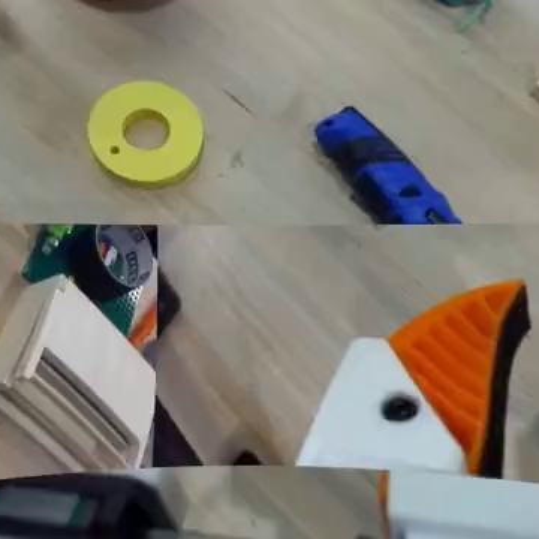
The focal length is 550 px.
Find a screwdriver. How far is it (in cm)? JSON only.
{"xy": [381, 171], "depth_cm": 43.8}
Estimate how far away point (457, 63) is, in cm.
53.2
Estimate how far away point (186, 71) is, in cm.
47.2
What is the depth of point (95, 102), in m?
0.45
